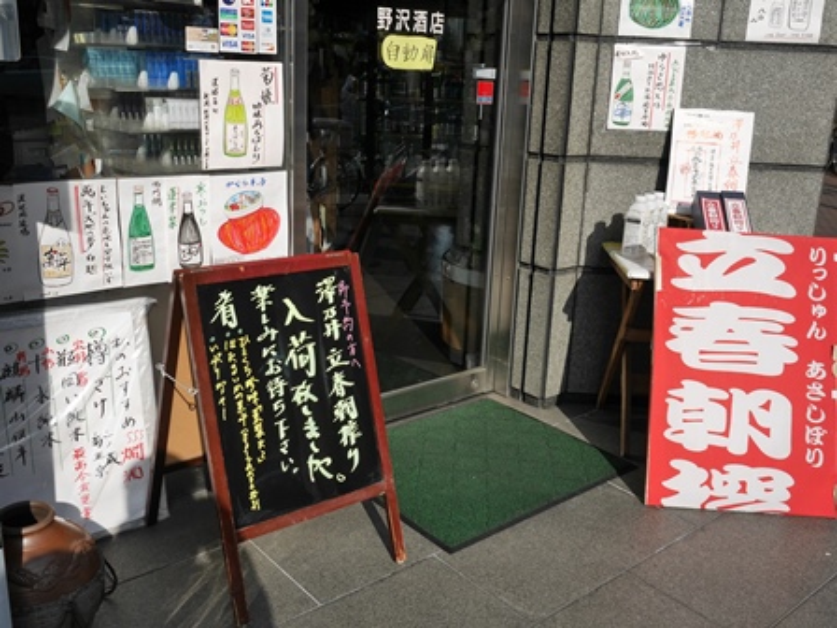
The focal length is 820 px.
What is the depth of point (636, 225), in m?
3.049
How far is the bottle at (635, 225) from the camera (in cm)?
308.2
